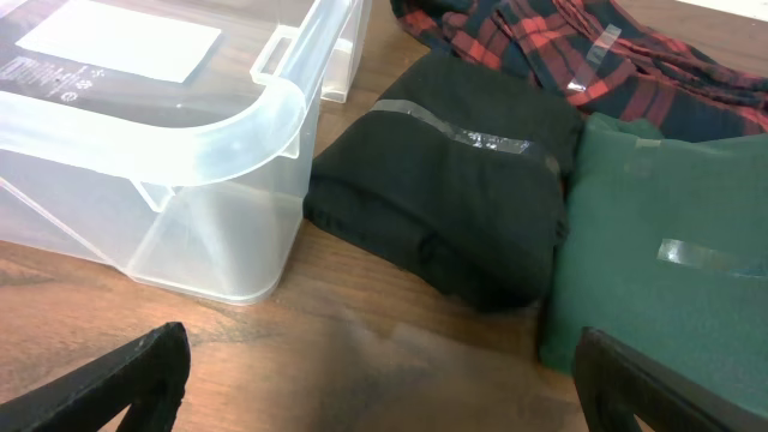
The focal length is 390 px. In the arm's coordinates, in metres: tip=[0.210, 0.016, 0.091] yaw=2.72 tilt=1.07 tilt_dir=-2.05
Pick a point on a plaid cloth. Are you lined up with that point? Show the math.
Plaid cloth: at (660, 83)
Spot straight below the gripper: (355, 423)
Offset right in the image ≈ 0.212 m
Offset up in the image ≈ 0.223 m
Image right, in the arm's axes = (cos(yaw), sin(yaw)) = (cos(2.72), sin(2.72)) = (-0.912, 0.409)
Image up, in the arm's axes = (-sin(yaw), cos(yaw)) = (-0.409, -0.912)
Move = offset right × image right + offset up × image up = 0.212 × (-0.912, 0.409) + 0.223 × (-0.409, -0.912) = (-0.285, -0.117) m
Target = tip + move = (0.210, 0.016) + (-0.285, -0.117) = (-0.075, -0.101) m
Distance to move = √((-0.285)² + (-0.117)²) = 0.308 m
Lined up (within 0.02 m)? 0.308 ≥ 0.02, so no
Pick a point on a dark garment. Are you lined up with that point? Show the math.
Dark garment: at (447, 204)
Spot straight below the gripper: (355, 423)
Offset right in the image ≈ 0.039 m
Offset up in the image ≈ 0.094 m
Image right, in the arm's axes = (cos(yaw), sin(yaw)) = (cos(2.72), sin(2.72)) = (-0.912, 0.409)
Image up, in the arm's axes = (-sin(yaw), cos(yaw)) = (-0.409, -0.912)
Move = offset right × image right + offset up × image up = 0.039 × (-0.912, 0.409) + 0.094 × (-0.409, -0.912) = (-0.074, -0.070) m
Target = tip + move = (0.210, 0.016) + (-0.074, -0.070) = (0.136, -0.054) m
Distance to move = √((-0.074)² + (-0.070)²) = 0.102 m
Lined up (within 0.02 m)? 0.102 ≥ 0.02, so no
